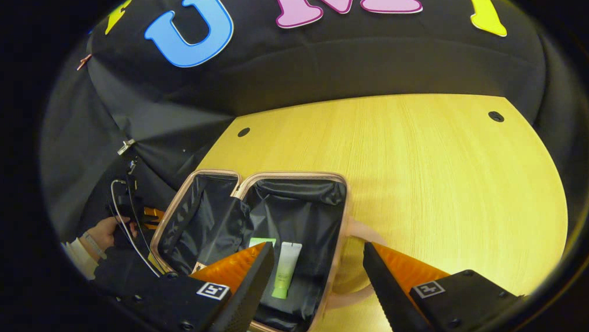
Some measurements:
1. How far back from the lens is point (x=261, y=228)?
A: 168 mm
B: 653 mm
C: 85 mm
D: 331 mm
D
2. What distance separates point (x=322, y=303) from the camera?
A: 259 mm
B: 158 mm
B
3. Which object lies further away from the lens, point (x=415, y=271) or point (x=299, y=61)?
A: point (x=415, y=271)
B: point (x=299, y=61)
B
